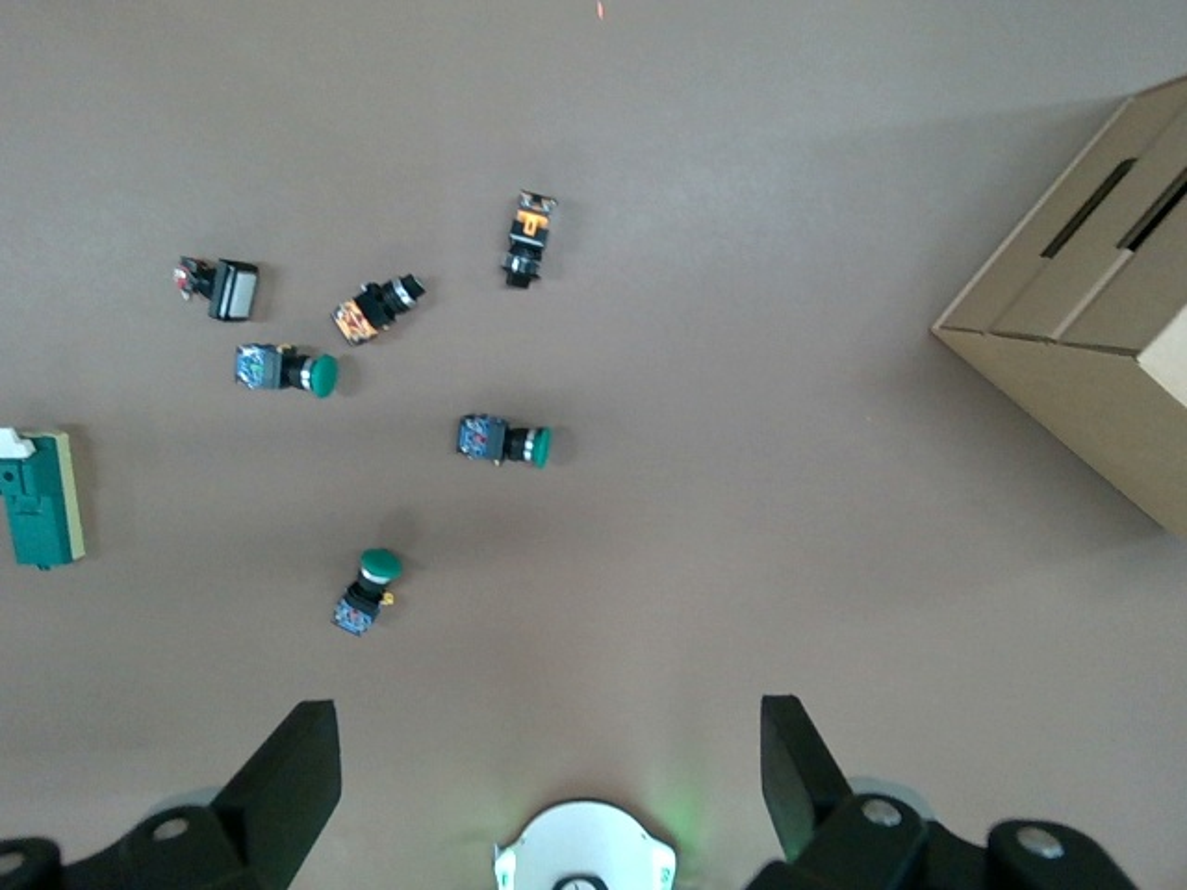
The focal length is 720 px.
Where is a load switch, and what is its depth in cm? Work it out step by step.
Pixel: (43, 497)
Edges: (29, 432), (51, 567)
Span in pixels = sqrt((51 - 29)^2 + (567 - 432)^2) = 137 px
True span ≈ 12.5 cm
Depth = focal length * true span / span in pixels = 720 * 12.5 / 137 = 65.7 cm
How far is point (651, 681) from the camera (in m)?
0.709
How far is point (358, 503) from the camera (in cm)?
66.8
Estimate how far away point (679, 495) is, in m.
0.666
